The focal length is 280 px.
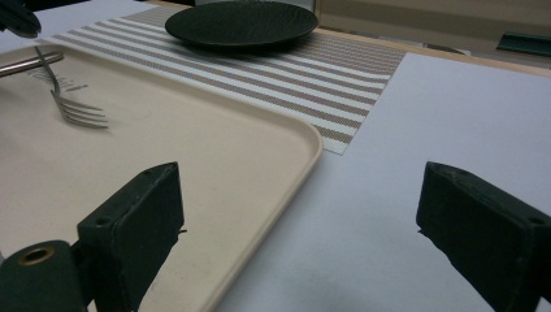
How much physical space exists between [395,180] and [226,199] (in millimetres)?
112

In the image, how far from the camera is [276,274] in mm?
137

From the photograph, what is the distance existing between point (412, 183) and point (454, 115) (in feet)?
0.36

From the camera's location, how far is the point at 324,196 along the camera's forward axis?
17.6 centimetres

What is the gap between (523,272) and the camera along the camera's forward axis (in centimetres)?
6.0

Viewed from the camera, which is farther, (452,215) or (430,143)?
(430,143)

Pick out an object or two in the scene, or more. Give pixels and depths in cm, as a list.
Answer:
- tray (195, 150): 20.6 cm

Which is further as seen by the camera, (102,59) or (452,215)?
(102,59)

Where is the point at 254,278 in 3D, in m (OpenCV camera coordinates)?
(-0.010, 0.059, 0.136)

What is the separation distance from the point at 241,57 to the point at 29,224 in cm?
26.2

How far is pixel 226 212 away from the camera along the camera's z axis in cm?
16.3

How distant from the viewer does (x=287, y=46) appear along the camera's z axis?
14.72 inches

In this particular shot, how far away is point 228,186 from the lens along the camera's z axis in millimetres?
179

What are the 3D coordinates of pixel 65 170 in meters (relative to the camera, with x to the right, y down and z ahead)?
(-0.140, 0.010, 0.188)

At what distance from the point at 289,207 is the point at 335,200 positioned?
30mm

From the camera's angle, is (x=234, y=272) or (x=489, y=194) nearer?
(x=489, y=194)

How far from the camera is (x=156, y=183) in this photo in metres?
0.08

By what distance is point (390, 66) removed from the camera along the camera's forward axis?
0.33 metres
